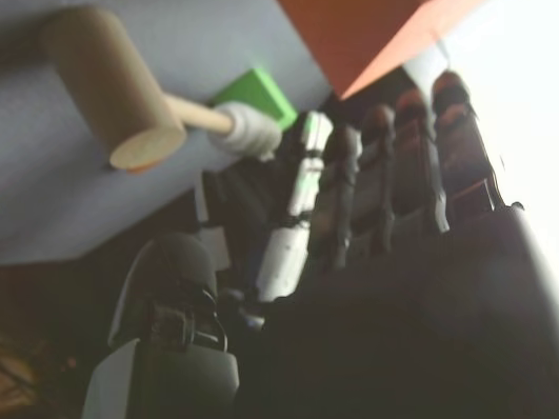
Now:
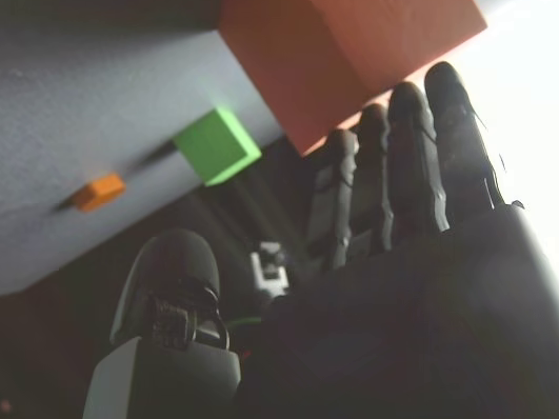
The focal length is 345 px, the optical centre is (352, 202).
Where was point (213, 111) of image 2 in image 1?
[251, 71]
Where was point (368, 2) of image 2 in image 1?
out of view
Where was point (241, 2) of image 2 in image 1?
out of view
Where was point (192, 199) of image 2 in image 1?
[230, 172]
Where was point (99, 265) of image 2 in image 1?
[146, 235]
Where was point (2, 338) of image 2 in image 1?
[60, 301]
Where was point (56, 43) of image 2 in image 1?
out of view
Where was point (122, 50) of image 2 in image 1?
out of view
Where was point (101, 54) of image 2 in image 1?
out of view
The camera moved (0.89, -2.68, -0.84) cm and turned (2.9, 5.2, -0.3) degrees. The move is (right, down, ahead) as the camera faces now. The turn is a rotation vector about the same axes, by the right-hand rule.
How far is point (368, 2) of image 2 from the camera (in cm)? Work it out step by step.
Same point in image 1: out of view, so can't triangulate
Depth by eye ≈ 17.0 cm
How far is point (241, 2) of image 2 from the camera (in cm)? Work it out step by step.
Same point in image 1: out of view, so can't triangulate
Depth by eye ≈ 19.6 cm
